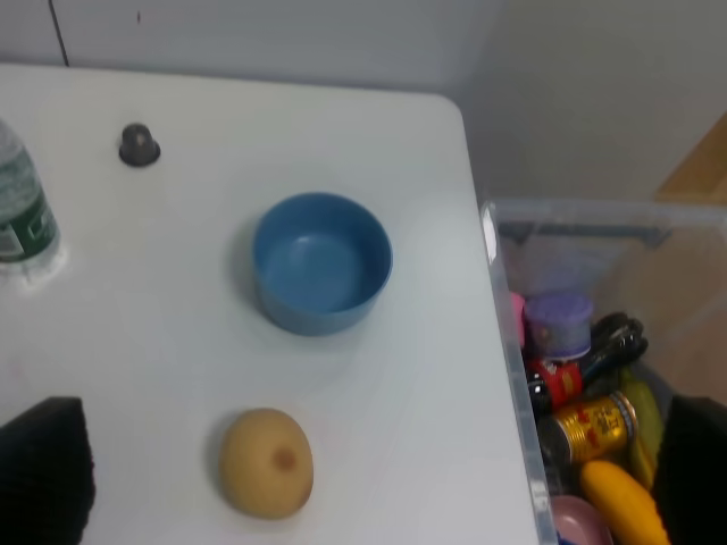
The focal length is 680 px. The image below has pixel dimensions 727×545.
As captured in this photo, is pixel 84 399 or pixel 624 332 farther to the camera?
pixel 624 332

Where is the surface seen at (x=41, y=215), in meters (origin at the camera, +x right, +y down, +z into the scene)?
(-0.233, -0.045, 0.503)

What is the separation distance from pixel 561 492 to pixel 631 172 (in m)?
0.435

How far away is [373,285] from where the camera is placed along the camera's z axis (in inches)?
22.07

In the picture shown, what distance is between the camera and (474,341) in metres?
0.581

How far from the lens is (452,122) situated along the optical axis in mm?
702

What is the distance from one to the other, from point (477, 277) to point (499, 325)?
0.155ft

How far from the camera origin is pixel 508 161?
0.881 meters

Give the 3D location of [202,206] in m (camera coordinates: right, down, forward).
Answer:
(-0.140, -0.063, 0.605)

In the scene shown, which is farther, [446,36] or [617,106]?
[617,106]

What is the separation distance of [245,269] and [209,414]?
5.07 inches

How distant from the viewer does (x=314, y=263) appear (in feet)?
1.928

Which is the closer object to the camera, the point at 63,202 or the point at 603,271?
the point at 63,202

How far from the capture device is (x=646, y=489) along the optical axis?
2.362 ft

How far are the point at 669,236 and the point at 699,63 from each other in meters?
0.194

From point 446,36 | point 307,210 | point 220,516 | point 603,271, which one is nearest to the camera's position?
point 220,516

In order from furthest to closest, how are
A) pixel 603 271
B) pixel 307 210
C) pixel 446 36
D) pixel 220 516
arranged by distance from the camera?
pixel 603 271
pixel 446 36
pixel 307 210
pixel 220 516

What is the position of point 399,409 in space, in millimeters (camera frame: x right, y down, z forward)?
(29, 104, 539)

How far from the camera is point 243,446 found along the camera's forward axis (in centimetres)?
45.6

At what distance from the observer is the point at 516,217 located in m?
0.677

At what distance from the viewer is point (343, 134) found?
0.672 meters

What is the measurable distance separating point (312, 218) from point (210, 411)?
6.98 inches

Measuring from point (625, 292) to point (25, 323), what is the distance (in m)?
0.666
